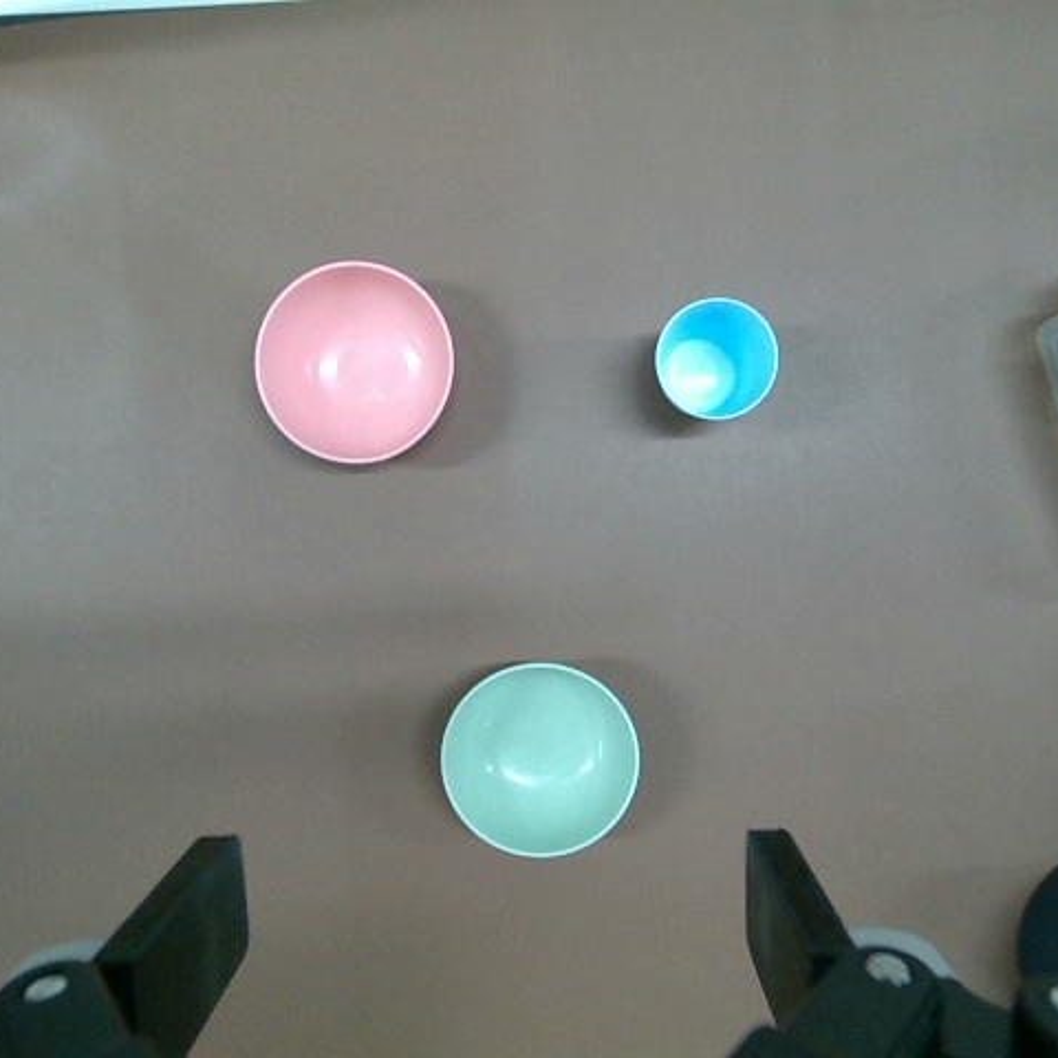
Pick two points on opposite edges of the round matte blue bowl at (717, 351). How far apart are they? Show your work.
Actual size ≈ 8.5 cm
Opposite edges: (717, 298), (717, 419)
Apparent size = 419 − 298 = 121 px
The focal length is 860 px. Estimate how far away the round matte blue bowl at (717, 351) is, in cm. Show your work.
Depth = focal length × actual size ÷ apparent size = 860 × 8.5 ÷ 121 = 60.4 cm
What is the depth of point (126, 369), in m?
0.630
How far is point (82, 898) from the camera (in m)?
0.651
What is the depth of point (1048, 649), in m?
0.617
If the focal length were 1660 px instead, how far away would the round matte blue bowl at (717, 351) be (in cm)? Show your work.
Depth = focal length × actual size ÷ apparent size = 1660 × 8.5 ÷ 121 = 116.6 cm
